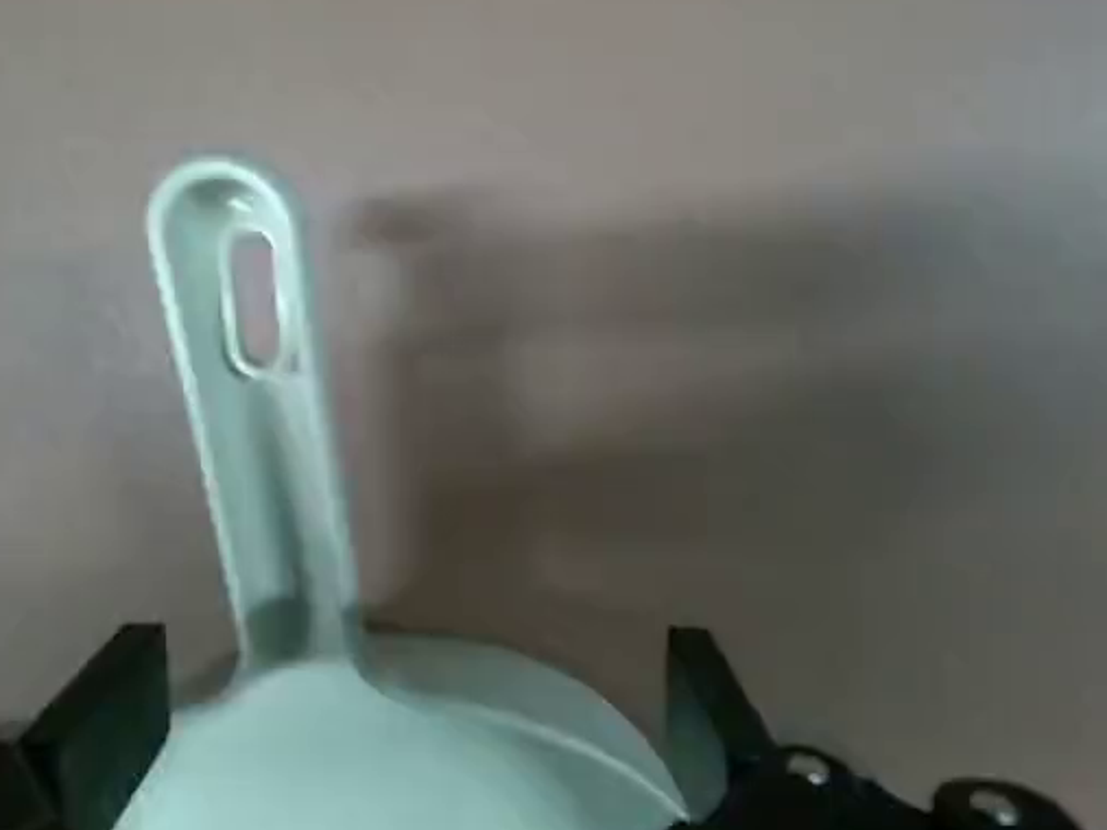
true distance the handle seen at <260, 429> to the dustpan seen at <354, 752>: 8.3cm.
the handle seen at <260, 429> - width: 3.0cm.
